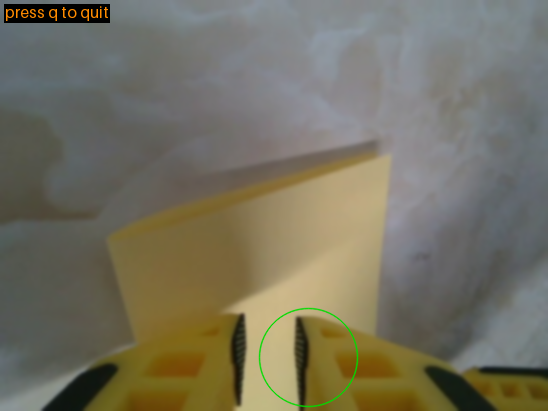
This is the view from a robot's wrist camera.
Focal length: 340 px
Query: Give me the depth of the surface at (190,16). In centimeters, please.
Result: Looks like 7.8 centimetres.
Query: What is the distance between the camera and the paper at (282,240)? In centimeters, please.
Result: 10.9 centimetres, roughly.
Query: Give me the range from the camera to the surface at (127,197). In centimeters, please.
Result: It's 8.3 centimetres away.
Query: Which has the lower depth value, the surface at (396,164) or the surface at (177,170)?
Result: Should be the surface at (177,170).
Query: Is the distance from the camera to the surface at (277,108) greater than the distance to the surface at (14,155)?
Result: yes
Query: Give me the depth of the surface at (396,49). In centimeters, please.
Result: Estimated at 11.4 centimetres.
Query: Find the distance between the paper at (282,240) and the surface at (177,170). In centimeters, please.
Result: They're about 4.1 centimetres apart.
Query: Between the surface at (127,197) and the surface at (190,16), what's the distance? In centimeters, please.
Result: The distance is about 4.6 centimetres.
